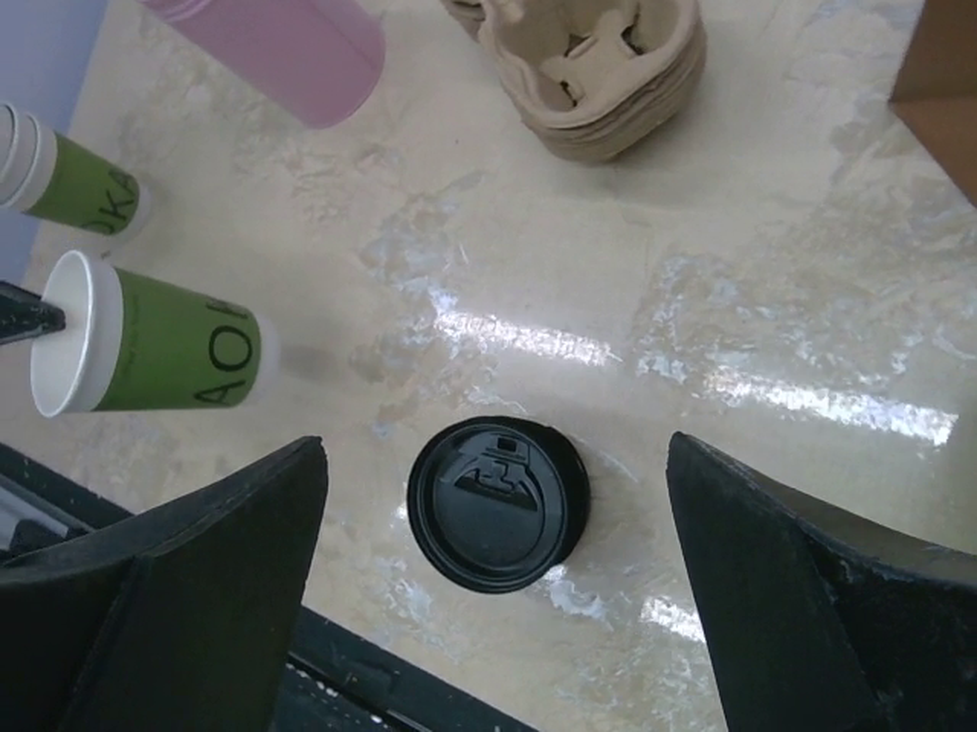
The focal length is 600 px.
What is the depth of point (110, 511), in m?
0.55
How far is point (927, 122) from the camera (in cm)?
30.3
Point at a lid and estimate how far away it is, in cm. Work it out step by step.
Pixel: (499, 484)
Edge pixels: (408, 504), (588, 504)
Size in pixels = 588 - 408 = 180 px
True size: about 10.0 cm
Distance = focal length * true size / size in pixels = 600 * 10.0 / 180 = 33.3 cm
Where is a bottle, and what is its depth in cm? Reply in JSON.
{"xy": [310, 54], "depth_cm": 43.6}
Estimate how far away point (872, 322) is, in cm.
31.0
